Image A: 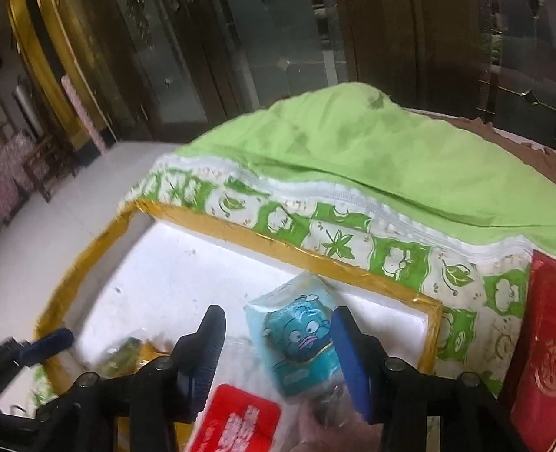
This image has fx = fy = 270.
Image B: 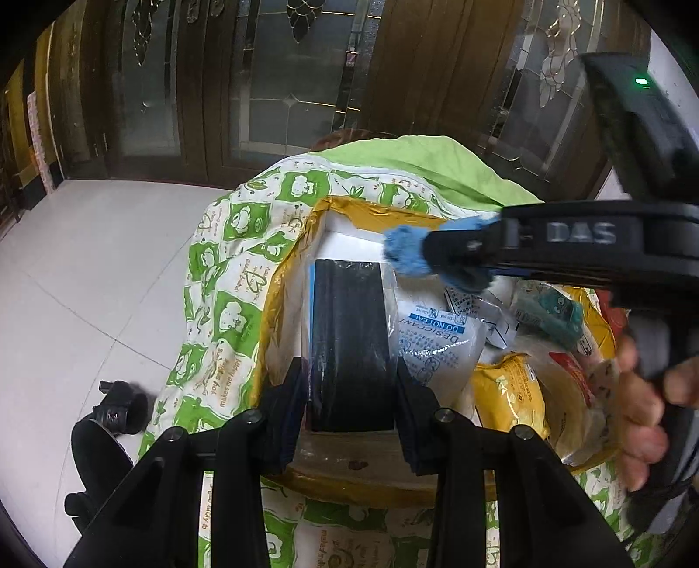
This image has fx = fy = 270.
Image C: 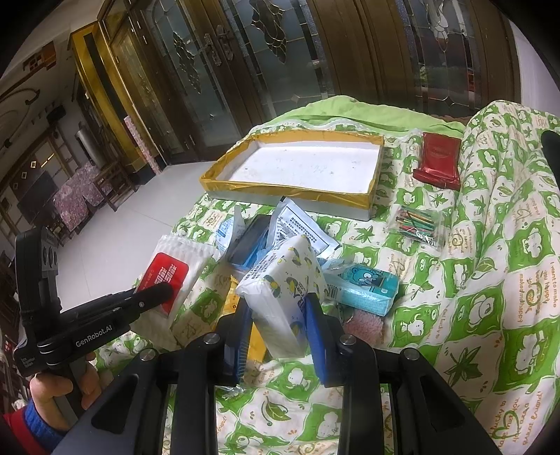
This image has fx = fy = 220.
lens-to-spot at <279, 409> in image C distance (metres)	0.139
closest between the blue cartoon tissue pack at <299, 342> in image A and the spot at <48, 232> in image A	blue cartoon tissue pack at <299, 342> in image A
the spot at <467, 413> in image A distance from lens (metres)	0.045
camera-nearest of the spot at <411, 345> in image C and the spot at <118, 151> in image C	spot at <411, 345> in image C
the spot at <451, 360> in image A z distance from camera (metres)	0.132
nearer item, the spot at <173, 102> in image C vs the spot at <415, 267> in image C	spot at <415, 267> in image C
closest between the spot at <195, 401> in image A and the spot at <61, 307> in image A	spot at <195, 401> in image A
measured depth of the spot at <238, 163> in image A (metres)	0.257
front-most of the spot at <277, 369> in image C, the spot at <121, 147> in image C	spot at <277, 369> in image C
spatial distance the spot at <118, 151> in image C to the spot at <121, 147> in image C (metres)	0.088
